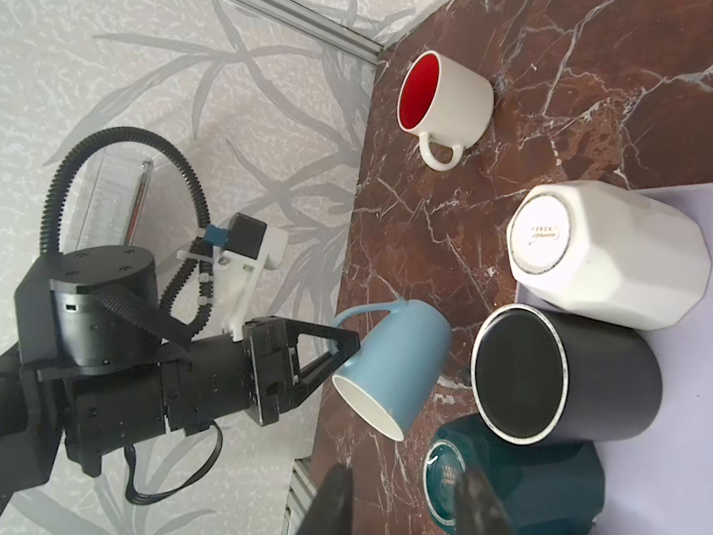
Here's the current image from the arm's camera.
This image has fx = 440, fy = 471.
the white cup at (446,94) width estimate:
11 cm.
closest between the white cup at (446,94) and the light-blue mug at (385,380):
The light-blue mug.
